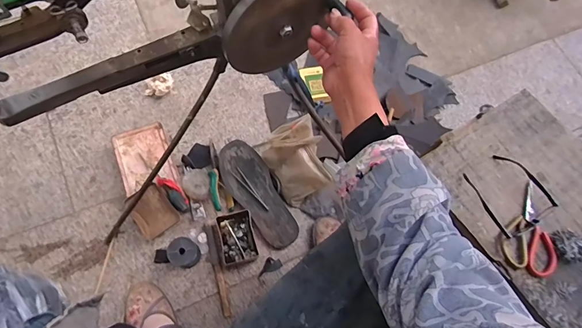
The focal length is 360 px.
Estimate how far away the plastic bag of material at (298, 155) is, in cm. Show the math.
Opposite edges: (280, 125), (318, 191)
Actual size across the line of sight ≈ 18.2 cm
Size in pixels = √((318 − 280)² + (191 − 125)²) = 76 px
Depth = focal length × actual size / size in pixels = 360 × 18.2 / 76 = 86.2 cm
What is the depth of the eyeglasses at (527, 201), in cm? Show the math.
Opposite edges: (491, 157), (540, 222)
Actual size across the line of sight ≈ 15.5 cm
Size in pixels = √((540 − 491)² + (222 − 157)²) = 81 px
Depth = focal length × actual size / size in pixels = 360 × 15.5 / 81 = 68.9 cm
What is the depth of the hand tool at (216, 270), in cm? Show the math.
Opposite edges: (208, 223), (226, 318)
Actual size across the line of sight ≈ 22.5 cm
Size in pixels = √((226 − 208)² + (318 − 223)²) = 97 px
Depth = focal length × actual size / size in pixels = 360 × 22.5 / 97 = 83.5 cm
